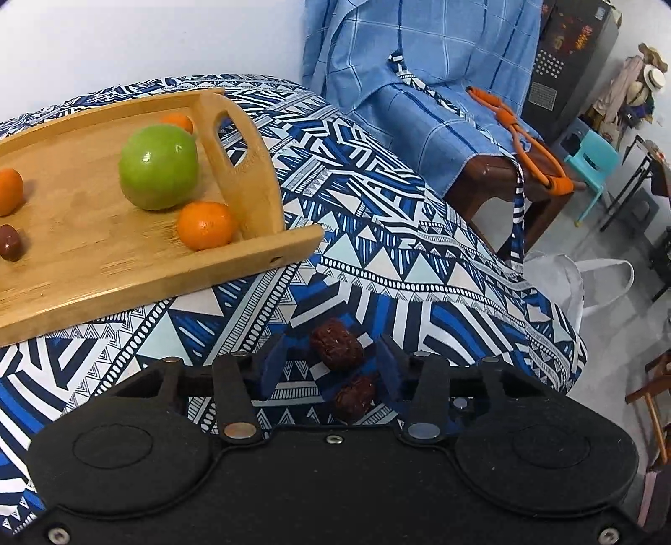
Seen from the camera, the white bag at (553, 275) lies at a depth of 51.1 centimeters.
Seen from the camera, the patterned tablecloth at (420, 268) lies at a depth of 23.8 centimeters.
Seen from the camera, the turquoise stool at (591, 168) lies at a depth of 152.1 centimeters.
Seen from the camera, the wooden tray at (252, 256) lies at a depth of 17.0 centimeters.
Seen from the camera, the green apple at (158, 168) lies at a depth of 16.0 centimeters.
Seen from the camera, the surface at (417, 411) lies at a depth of 6.7 centimeters.
